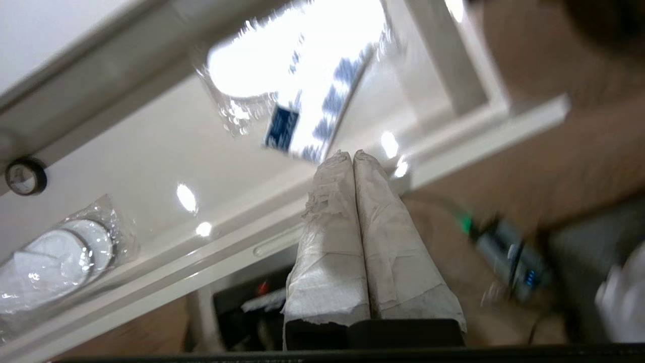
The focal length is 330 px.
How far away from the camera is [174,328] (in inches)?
43.12

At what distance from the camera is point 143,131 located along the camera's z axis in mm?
565

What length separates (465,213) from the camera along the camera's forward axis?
924 mm

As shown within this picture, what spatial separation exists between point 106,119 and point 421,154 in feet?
1.775

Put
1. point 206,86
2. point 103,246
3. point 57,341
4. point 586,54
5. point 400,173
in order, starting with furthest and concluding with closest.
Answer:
1. point 586,54
2. point 103,246
3. point 206,86
4. point 57,341
5. point 400,173

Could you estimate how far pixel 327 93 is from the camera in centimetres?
45.9

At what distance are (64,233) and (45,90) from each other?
0.980ft

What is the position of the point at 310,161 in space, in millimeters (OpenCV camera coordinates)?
(-24, -38, 545)

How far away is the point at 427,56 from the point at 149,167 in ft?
1.649

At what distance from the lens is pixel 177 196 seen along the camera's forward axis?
1.909ft

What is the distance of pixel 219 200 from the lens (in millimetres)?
575

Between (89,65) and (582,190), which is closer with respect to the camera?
(89,65)

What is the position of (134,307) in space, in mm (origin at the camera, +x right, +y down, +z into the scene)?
(-224, 145, 380)

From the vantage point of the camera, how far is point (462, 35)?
34.3 centimetres

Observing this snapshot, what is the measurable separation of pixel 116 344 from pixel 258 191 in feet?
3.290

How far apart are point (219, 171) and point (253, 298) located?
347 millimetres

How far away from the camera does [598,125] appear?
85.1cm

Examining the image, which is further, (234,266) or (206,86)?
(206,86)

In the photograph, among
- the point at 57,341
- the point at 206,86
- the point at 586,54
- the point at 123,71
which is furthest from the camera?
the point at 586,54

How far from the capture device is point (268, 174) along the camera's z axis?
558 mm

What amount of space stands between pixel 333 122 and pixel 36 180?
0.564 m

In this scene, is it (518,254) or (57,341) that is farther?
(518,254)

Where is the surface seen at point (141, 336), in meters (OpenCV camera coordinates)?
(-0.633, 0.523, 1.116)
